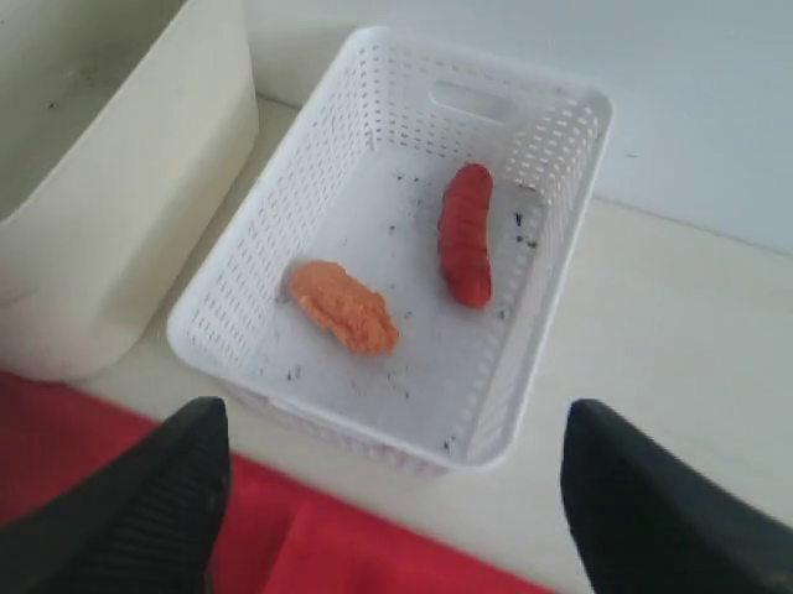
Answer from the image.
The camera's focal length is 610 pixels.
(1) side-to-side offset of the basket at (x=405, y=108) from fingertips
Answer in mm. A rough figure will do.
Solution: Right by 9mm.
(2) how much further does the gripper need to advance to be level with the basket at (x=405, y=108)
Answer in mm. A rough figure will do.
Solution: 282mm.
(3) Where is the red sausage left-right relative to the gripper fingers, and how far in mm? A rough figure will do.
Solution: Right by 44mm.
